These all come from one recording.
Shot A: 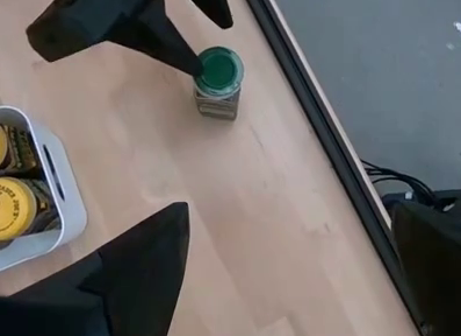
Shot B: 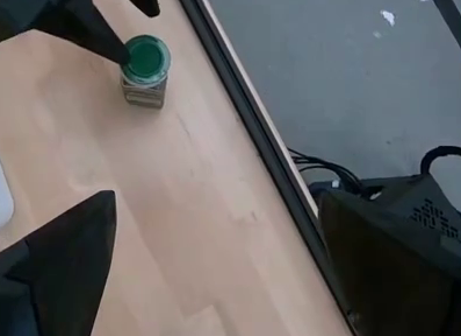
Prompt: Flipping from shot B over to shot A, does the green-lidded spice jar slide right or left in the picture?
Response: Right.

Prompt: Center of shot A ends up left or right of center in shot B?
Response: Left.

